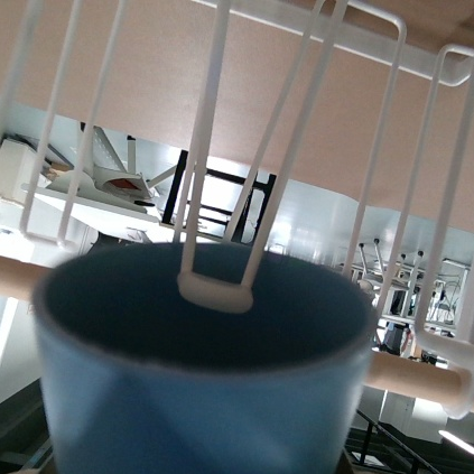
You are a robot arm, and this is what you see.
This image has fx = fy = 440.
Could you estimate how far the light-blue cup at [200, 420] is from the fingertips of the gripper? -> Measured from the fingertips, the light-blue cup at [200, 420] is 6.1 cm away.
